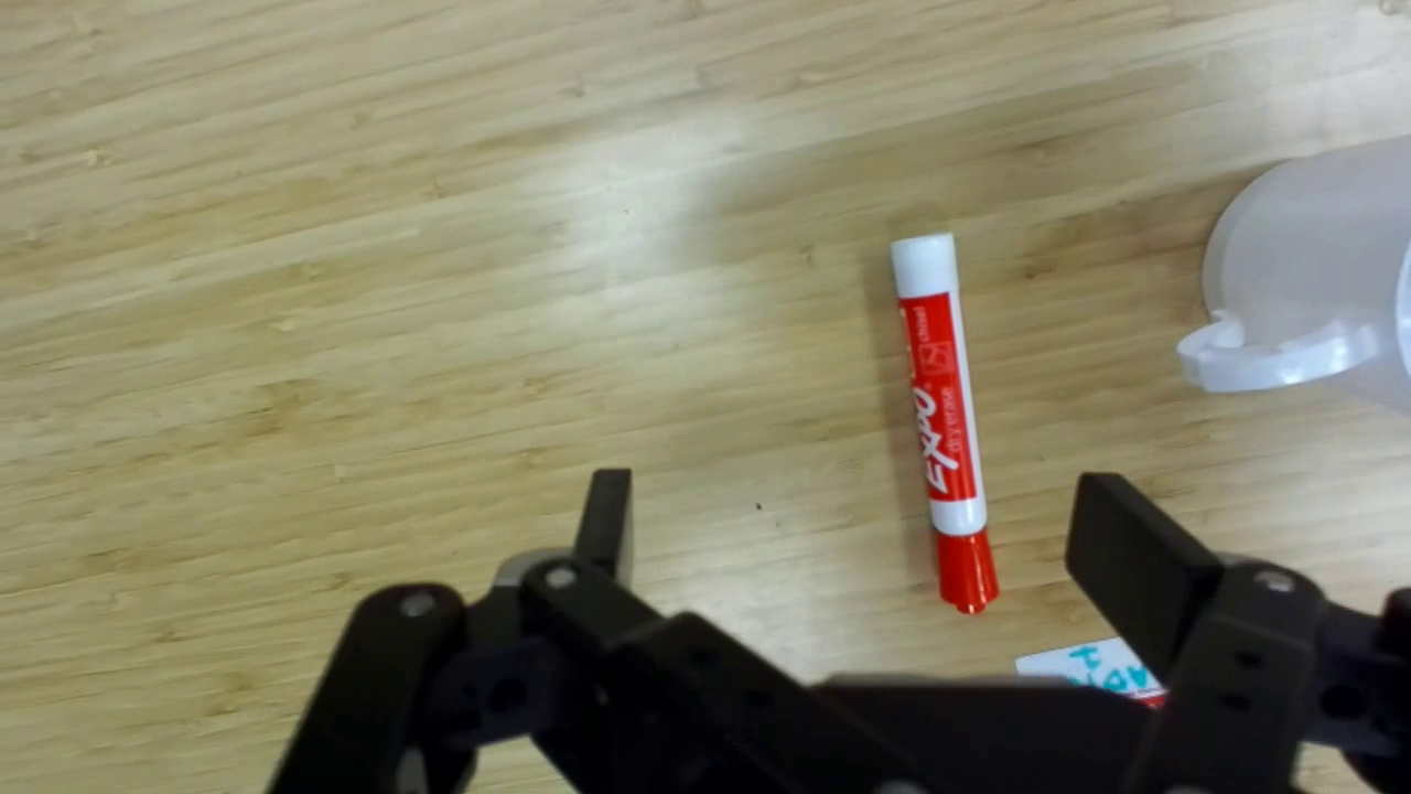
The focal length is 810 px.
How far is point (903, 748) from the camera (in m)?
0.079
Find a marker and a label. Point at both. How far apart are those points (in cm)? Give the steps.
Marker: at (923, 255), depth ≈ 23.0 cm
Label: at (928, 315), depth ≈ 23.3 cm
Difference across the image ≈ 1.7 cm
Depth difference = 23.3 - 23.0 = 0.3 cm
Straight-line distance = √(difference across the image² + depth difference²) = √(1.7² + 0.3²) = 1.7 cm
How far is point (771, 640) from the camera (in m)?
0.277
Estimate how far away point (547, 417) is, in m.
0.263
